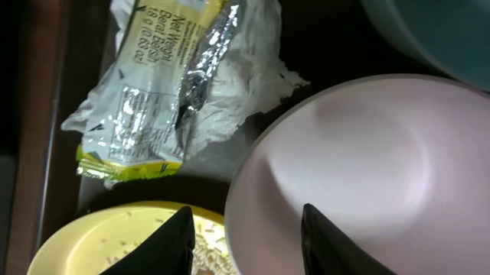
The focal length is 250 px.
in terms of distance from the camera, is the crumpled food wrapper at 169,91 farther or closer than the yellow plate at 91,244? closer
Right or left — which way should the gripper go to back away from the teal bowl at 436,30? left
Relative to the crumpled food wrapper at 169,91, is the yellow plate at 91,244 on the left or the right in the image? left
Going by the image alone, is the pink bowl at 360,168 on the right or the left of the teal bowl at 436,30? left
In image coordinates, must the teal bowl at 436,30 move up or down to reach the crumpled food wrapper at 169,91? down
